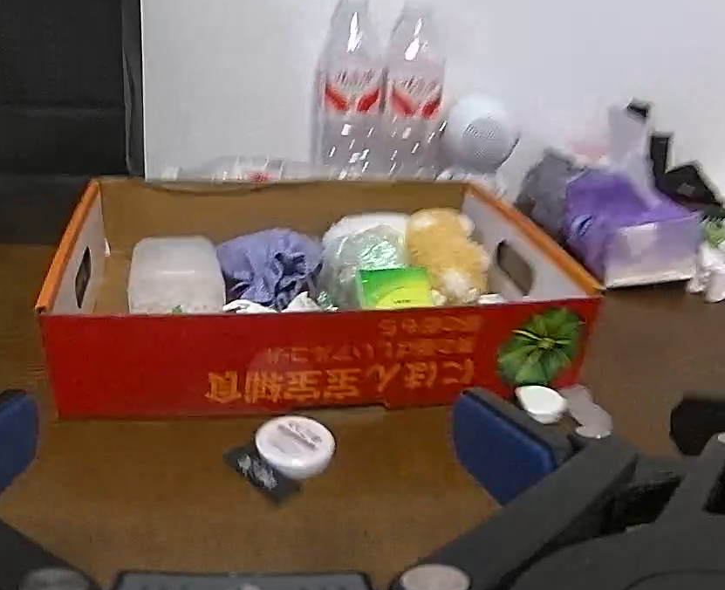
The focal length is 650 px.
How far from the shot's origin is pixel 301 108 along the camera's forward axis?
66.4cm

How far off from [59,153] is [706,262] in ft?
2.00

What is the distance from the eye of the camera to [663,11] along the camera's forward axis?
691 mm

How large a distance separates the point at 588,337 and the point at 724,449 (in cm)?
31.5

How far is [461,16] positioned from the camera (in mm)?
650

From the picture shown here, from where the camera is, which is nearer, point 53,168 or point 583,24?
point 53,168

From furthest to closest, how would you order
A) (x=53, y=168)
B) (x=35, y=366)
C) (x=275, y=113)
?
(x=275, y=113), (x=53, y=168), (x=35, y=366)

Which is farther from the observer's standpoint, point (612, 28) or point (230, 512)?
point (612, 28)

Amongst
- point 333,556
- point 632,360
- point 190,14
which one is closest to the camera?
point 333,556

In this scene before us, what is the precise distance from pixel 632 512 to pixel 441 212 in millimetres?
448

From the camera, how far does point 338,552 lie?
0.28 metres

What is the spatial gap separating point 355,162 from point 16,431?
56.5 cm

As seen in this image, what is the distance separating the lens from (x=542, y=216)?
720 mm

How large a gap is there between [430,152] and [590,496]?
605mm

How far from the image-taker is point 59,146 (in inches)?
20.22

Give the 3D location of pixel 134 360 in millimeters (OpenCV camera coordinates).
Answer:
(-118, 35, 325)

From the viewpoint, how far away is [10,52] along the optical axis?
0.47 meters

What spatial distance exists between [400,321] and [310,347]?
5.0cm

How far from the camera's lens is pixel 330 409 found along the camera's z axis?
1.235 ft

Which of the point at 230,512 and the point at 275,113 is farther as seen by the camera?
the point at 275,113

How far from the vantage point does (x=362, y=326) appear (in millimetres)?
347

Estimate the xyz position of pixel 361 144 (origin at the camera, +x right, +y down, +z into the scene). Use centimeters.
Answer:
(0.1, -15.1, 64.7)

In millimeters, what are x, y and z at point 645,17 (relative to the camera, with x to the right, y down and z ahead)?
(359, -322, 690)
